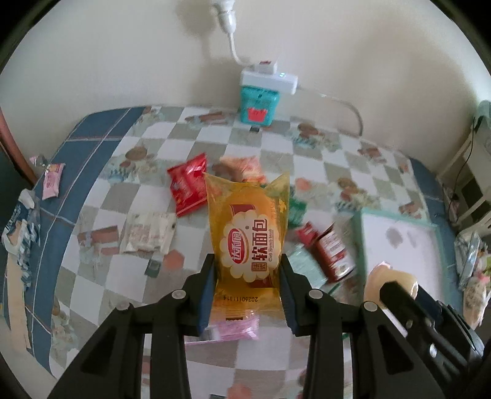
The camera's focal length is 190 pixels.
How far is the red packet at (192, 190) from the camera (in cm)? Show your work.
Actual size ≈ 7.2 cm
Opposite edges: (185, 162), (197, 209)
Size in the image = √((197 − 185)² + (209 − 162)²) = 49 px
Distance = focal length × actual size ÷ size in the image = 190 × 7.2 ÷ 49 = 27.9 cm
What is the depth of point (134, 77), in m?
0.346
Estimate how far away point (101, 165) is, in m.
0.308
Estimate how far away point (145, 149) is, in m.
0.335
